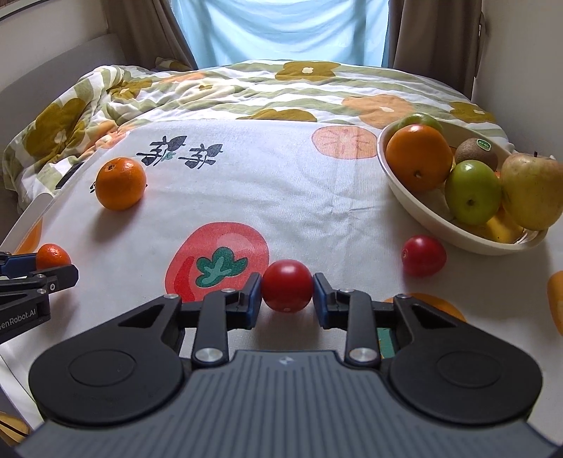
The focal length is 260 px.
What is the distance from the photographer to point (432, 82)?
3.217ft

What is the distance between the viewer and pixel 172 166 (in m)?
0.28

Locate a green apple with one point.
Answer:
[473,192]

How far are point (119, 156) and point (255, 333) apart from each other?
12.46 inches

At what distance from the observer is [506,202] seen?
15.8cm

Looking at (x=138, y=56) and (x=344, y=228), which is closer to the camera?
(x=344, y=228)

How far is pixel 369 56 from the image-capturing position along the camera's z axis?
127.8cm

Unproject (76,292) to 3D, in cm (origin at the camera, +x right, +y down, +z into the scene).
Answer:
(-18.5, 6.6, 17.1)

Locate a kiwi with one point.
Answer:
(477, 152)

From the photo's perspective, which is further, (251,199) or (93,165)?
(93,165)

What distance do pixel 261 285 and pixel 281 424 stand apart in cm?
9.6

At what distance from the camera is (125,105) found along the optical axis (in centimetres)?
87.0

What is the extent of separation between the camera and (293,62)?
109.7cm

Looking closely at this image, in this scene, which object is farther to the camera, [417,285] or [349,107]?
[349,107]

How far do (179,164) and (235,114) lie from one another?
57.9 cm

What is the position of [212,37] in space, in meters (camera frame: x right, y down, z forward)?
(-0.452, -1.126, 1.306)

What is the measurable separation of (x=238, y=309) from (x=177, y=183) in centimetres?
20.4

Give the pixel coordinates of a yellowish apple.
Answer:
(531, 192)

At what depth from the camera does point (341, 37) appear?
122.7 cm

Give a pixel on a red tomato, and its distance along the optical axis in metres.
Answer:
(287, 291), 0.128 metres

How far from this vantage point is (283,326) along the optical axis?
155 millimetres
